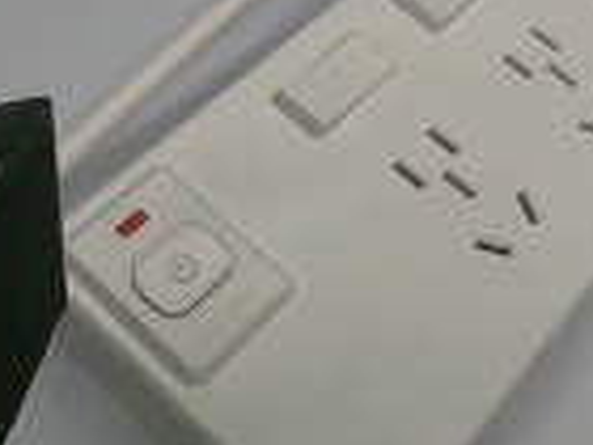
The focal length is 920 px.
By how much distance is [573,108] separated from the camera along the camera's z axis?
21.2 centimetres

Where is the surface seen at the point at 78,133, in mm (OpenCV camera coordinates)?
(-48, -20, 203)

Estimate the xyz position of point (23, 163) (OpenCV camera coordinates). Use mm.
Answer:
(-27, -6, 91)

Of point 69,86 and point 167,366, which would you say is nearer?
point 167,366

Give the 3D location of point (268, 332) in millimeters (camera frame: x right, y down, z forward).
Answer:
(-5, 20, 175)

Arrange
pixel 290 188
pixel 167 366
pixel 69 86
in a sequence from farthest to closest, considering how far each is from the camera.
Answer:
pixel 69 86
pixel 290 188
pixel 167 366

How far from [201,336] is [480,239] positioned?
0.205ft

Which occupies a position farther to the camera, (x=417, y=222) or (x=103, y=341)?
(x=417, y=222)

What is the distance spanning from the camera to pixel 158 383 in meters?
0.167

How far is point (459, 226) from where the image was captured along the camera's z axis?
0.193m

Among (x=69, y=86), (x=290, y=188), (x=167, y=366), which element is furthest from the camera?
(x=69, y=86)

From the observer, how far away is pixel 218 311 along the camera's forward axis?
0.567ft

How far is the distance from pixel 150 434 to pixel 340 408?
4.1 cm

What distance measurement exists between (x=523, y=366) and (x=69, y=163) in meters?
0.104

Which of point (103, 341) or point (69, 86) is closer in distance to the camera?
point (103, 341)

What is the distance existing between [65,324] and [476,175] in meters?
0.091

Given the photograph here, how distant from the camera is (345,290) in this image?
18.1cm

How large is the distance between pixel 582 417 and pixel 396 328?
5.5 cm

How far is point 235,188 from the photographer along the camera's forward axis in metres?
0.187

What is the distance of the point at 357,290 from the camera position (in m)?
0.182

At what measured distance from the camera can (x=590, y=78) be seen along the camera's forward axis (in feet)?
0.714

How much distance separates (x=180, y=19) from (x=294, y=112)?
2.23 inches

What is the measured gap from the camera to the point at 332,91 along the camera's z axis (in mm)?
201
